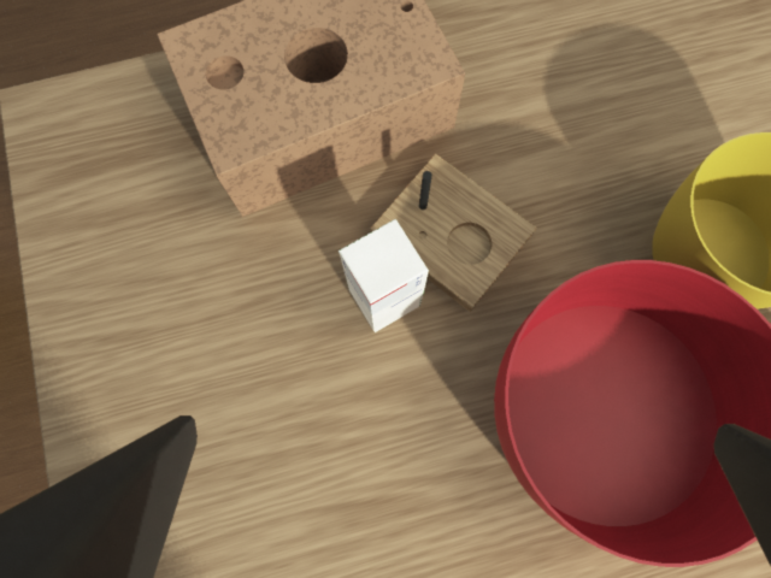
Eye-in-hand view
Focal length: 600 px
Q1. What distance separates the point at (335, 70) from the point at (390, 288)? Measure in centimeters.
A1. 19.9 cm

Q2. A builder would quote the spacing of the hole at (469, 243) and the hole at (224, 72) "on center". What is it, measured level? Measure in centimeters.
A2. 19.1 cm

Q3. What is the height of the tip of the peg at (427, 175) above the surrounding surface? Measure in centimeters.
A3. 5.1 cm

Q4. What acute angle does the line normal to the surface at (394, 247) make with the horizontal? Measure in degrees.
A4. 90°

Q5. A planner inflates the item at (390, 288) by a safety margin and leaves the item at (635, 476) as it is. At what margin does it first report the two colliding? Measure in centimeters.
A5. 6.1 cm

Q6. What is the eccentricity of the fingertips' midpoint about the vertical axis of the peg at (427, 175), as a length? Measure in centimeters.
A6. 16.2 cm

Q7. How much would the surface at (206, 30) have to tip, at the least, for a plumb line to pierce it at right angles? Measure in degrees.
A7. 0°

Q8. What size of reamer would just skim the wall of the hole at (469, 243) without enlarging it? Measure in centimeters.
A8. 3.1 cm

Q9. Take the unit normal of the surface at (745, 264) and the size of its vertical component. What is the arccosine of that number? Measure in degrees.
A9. 0°

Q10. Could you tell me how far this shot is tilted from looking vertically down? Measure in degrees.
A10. 14°

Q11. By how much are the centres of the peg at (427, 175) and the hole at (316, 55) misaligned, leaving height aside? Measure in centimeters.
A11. 11.1 cm

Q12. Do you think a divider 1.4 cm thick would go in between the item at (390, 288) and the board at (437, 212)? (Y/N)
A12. N

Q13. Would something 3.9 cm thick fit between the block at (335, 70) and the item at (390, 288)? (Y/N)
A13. Y

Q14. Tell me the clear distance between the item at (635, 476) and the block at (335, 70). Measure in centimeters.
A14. 15.1 cm

